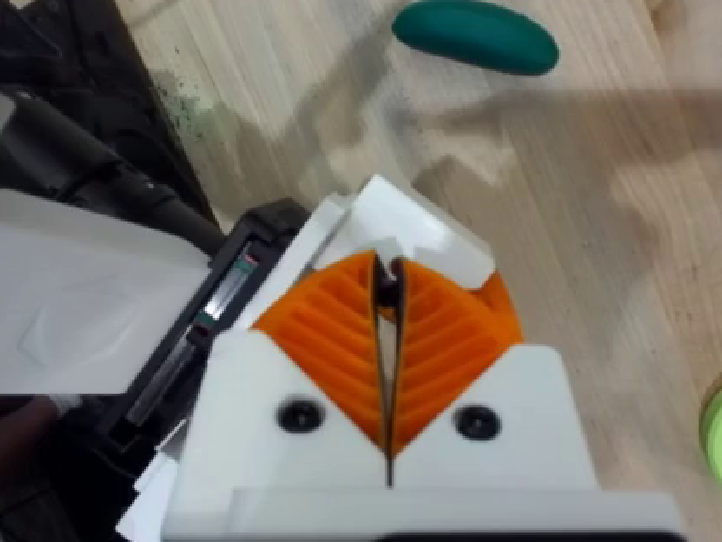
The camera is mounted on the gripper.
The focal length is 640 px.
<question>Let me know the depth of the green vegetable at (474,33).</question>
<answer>roughly 329 mm</answer>
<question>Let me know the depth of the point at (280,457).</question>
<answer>roughly 111 mm</answer>
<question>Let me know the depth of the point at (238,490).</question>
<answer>roughly 104 mm</answer>
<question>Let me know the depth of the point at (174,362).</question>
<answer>roughly 224 mm</answer>
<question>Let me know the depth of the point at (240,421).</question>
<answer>roughly 118 mm</answer>
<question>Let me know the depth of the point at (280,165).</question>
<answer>roughly 405 mm</answer>
